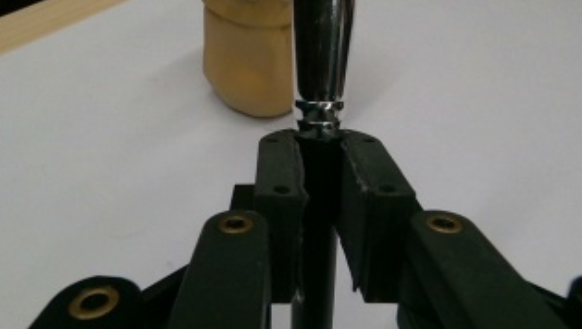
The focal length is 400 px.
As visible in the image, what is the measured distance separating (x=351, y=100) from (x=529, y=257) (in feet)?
0.420

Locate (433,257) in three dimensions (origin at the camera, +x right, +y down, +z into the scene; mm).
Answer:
(23, 15, 65)

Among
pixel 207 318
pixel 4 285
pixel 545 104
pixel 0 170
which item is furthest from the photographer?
pixel 545 104

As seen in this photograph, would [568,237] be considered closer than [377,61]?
Yes

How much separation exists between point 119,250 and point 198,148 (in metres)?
0.069

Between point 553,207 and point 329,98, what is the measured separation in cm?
16.1

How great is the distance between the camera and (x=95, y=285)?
0.060 metres

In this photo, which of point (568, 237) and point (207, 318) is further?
point (568, 237)

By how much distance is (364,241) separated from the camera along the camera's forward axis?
0.259ft

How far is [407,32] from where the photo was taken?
0.300 metres

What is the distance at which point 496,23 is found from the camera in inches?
12.12

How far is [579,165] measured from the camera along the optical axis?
21.4 cm

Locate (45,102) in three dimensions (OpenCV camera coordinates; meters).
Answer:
(-0.156, -0.039, 0.252)

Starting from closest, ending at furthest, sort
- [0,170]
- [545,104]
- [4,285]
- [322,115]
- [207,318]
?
[207,318] → [322,115] → [4,285] → [0,170] → [545,104]

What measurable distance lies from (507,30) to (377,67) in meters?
0.114

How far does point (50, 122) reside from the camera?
0.240m

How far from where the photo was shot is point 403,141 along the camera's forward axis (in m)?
0.227

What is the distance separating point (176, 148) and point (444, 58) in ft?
0.626

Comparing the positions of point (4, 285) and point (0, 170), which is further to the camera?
point (0, 170)

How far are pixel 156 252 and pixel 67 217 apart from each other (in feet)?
0.170

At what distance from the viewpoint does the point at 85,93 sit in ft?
0.846

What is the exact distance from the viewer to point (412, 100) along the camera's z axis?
249 mm

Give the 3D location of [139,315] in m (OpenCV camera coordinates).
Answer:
(-0.022, 0.022, 0.058)
